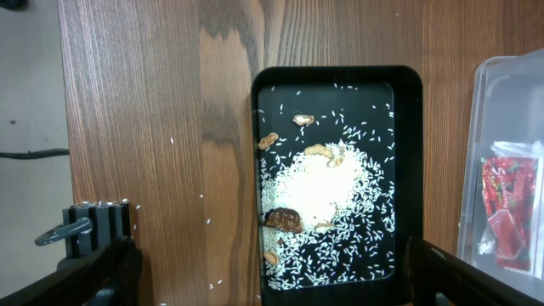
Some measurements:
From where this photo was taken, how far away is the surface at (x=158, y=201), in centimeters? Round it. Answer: Depth: 32cm.
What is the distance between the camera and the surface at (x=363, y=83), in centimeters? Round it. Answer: 33cm, roughly.
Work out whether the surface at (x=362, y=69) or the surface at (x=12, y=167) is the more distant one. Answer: My answer is the surface at (x=12, y=167).
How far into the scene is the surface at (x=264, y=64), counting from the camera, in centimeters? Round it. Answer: It's 32cm away.
